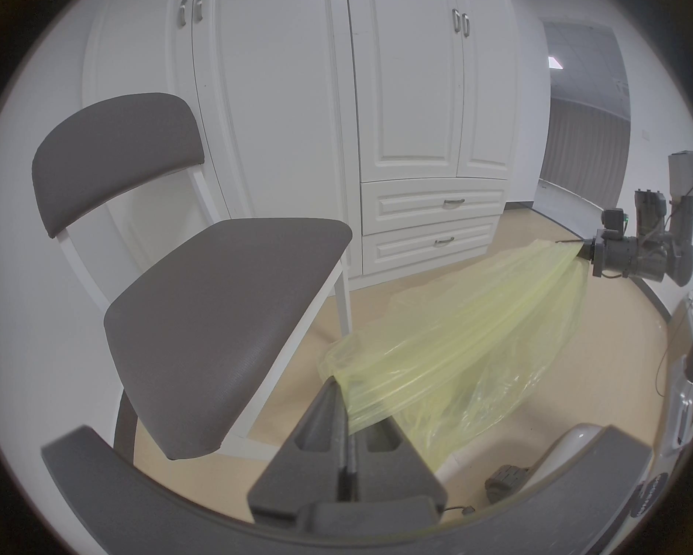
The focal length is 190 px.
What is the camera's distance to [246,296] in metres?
0.197

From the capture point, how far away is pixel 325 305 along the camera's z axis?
779 millimetres

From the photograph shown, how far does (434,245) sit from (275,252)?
0.737 metres

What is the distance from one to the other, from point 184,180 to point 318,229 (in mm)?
420

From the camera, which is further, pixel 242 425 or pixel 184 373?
pixel 242 425

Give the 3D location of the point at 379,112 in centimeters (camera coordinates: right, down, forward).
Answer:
(9.2, -46.4, 43.3)

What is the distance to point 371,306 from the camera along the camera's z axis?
0.756m

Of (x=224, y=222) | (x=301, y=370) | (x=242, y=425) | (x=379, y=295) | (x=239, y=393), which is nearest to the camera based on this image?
(x=239, y=393)

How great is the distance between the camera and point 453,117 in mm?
480

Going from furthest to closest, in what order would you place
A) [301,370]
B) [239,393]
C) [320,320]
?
[320,320] > [301,370] > [239,393]

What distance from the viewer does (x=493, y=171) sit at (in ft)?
2.115

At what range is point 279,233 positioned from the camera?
0.319 m

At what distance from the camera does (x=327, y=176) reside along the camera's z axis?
51.2cm

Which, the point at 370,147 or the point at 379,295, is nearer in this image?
the point at 370,147

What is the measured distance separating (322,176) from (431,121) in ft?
1.322

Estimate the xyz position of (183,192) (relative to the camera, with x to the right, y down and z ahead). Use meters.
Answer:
(-0.440, -0.232, 0.395)

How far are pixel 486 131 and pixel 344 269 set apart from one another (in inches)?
31.24

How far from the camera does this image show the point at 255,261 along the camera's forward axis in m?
0.252

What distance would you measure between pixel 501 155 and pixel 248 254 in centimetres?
102.9

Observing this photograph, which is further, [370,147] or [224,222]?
[370,147]

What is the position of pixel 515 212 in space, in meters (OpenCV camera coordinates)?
(1.763, -0.678, 1.537)

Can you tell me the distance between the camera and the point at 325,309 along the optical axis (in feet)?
2.502

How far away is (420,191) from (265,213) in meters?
0.523
